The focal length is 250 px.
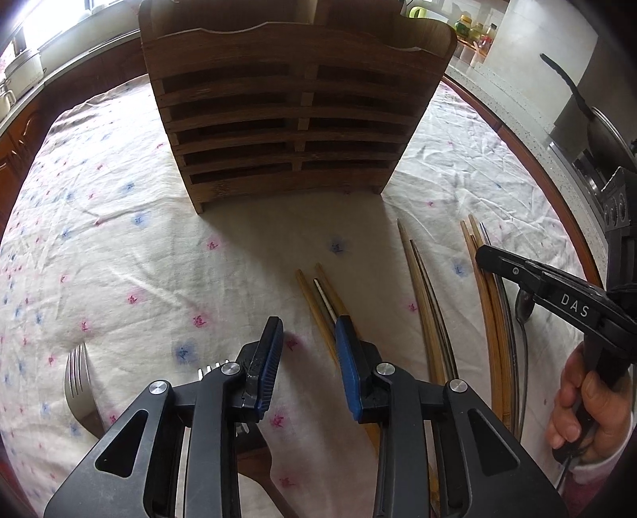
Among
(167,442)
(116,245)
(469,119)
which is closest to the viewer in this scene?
(167,442)

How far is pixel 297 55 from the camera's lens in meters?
0.077

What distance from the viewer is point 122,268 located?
0.413ft

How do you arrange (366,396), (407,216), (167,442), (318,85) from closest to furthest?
(167,442), (366,396), (318,85), (407,216)

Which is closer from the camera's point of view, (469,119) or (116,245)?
(116,245)

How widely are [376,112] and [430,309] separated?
123 mm

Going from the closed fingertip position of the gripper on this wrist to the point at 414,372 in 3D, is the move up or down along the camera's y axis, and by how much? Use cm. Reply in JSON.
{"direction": "down", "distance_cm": 3.0}

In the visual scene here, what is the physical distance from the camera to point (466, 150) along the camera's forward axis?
24.6 centimetres

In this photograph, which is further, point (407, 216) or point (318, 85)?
point (407, 216)

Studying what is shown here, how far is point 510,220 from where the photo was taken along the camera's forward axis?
0.200 meters

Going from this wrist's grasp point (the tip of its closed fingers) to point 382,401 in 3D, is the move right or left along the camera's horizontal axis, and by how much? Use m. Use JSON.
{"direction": "right", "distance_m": 0.024}

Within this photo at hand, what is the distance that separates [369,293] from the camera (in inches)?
5.59

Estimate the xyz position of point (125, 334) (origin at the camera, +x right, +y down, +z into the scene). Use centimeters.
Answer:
(-10.4, 4.2, 10.9)

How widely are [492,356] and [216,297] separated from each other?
0.191 m

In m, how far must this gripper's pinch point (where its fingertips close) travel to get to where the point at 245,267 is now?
0.048

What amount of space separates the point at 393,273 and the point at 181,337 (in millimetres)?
132

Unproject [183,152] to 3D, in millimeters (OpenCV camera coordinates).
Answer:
(-65, -57, 109)

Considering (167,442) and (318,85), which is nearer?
(167,442)

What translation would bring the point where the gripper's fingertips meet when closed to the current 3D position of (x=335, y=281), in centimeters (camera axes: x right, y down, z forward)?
(1.7, -2.3, 1.2)

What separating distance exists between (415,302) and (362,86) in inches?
5.05

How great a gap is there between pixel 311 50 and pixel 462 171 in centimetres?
22.3

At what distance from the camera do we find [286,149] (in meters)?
0.128

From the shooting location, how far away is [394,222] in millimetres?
170

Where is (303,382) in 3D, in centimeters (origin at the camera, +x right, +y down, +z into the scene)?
(-0.1, 6.2, 11.5)

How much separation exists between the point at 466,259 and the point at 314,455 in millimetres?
172

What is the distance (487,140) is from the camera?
0.925ft

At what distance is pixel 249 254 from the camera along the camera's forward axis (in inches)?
5.64
